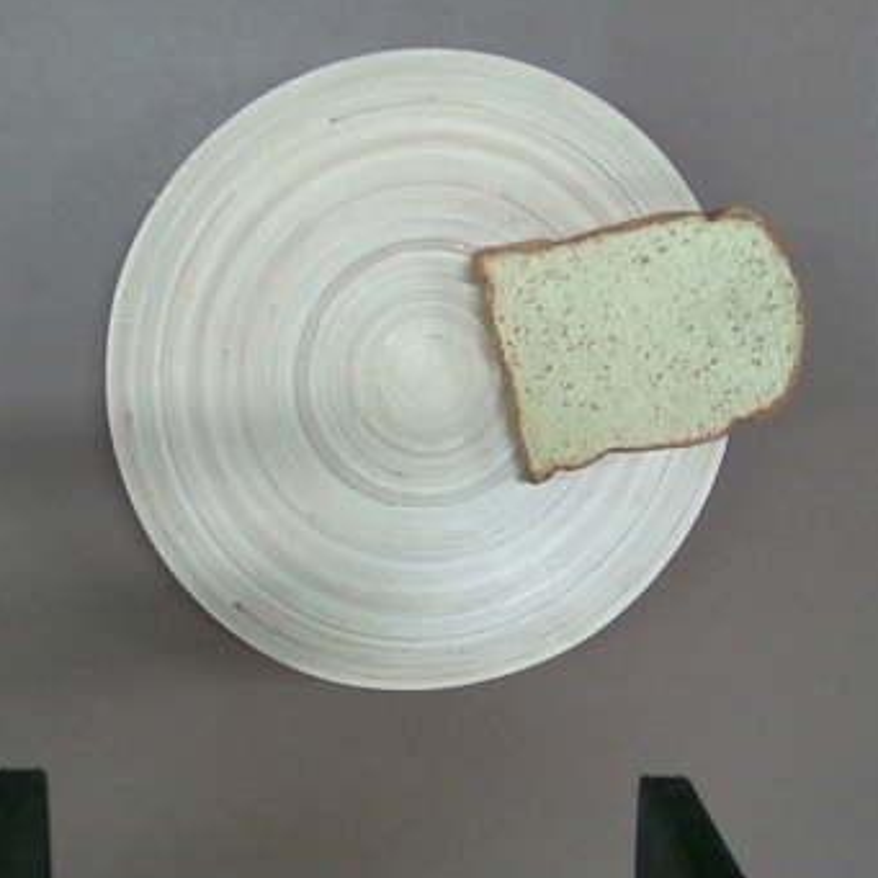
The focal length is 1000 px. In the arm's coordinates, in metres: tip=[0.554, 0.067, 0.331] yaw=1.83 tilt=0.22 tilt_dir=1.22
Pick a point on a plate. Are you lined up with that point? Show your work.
Plate: at (307, 395)
Where the gripper would land: (264, 411)
Offset right in the image ≈ 0.021 m
Offset up in the image ≈ 0.006 m
Image right, in the arm's axes = (cos(yaw), sin(yaw)) = (cos(1.83), sin(1.83)) = (-0.256, 0.967)
Image up, in the arm's axes = (-sin(yaw), cos(yaw)) = (-0.967, -0.256)
Move = offset right * image right + offset up * image up = 0.021 * (-0.256, 0.967) + 0.006 * (-0.967, -0.256) = (-0.011, 0.019) m
Goal = tip + move = (0.554, 0.067) + (-0.011, 0.019) = (0.543, 0.086) m
Distance to move = sqrt((-0.011)^2 + 0.019^2) = 0.022 m
Lined up (within 0.02 m)? 0.022 >= 0.02, so no
